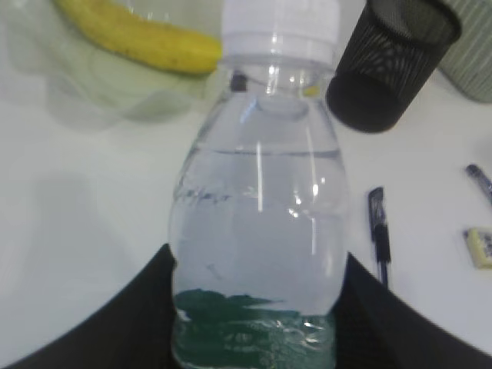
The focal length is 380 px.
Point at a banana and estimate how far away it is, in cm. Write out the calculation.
Location: (164, 46)
Edges: (126, 57), (141, 18)
Span in the image = √((141 − 126)² + (57 − 18)²) = 42 px
True span ≈ 3.9 cm
Depth = focal length × true span / span in the image = 380 × 3.9 / 42 = 35.3 cm
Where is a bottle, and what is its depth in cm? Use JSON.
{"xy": [257, 228], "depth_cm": 9.5}
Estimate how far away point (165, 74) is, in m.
0.375
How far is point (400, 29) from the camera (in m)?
0.355
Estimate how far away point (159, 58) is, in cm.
35.6
